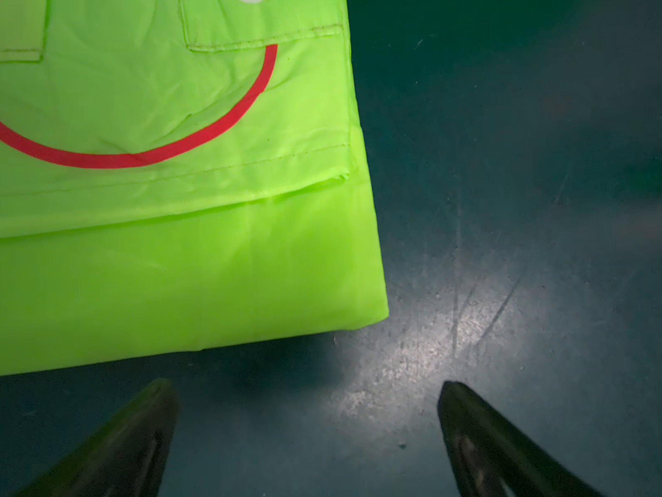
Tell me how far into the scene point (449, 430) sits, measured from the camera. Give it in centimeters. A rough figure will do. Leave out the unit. 10
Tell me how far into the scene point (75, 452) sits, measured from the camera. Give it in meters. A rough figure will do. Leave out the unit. 0.06
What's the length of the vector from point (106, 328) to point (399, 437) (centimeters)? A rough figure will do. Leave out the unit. 15
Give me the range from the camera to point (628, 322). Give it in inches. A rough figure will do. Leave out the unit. 7
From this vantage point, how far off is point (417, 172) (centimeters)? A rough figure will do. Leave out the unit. 17
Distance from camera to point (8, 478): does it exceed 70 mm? Yes.
